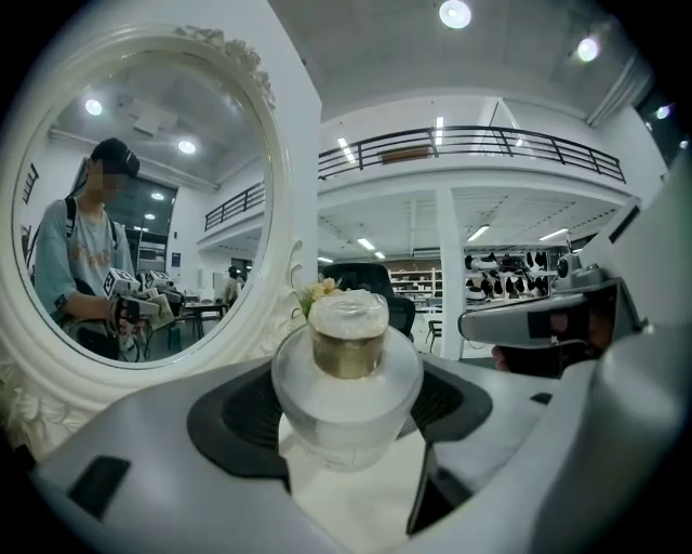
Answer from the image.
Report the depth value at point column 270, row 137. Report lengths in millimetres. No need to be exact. 301 mm
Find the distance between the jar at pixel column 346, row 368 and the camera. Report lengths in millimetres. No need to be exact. 66 mm
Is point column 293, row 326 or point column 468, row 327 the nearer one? point column 468, row 327
